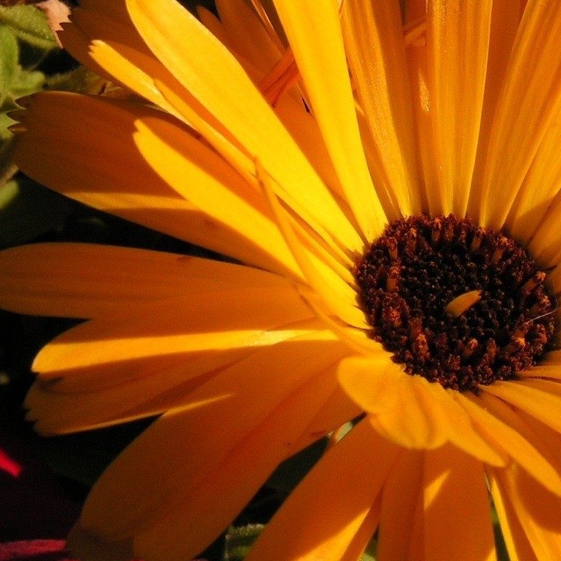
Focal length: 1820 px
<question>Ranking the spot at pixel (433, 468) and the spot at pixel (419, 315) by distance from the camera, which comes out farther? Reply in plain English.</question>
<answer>I think the spot at pixel (419, 315).</answer>
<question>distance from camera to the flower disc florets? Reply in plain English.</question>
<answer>I'd say 13.6 cm.</answer>
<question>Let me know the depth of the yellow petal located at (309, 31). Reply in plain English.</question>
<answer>That's 12.4 cm.</answer>
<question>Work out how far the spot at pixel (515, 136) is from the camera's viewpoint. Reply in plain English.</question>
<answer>I'd estimate 14.0 cm.</answer>
